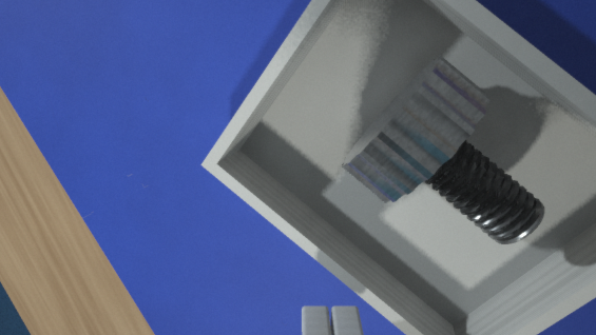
### The spot at (178,323) and the tray seen at (422,232): which one is nearer to the camera?
the tray seen at (422,232)

### I need to know which of the spot at (540,258) and the bolt seen at (433,143) is farther from the camera.
the spot at (540,258)

### What distance is the spot at (404,298) from the camera at?
~127 millimetres

### Is the spot at (321,196) more remote from the camera than the spot at (123,302)? Reply YES or NO.
NO

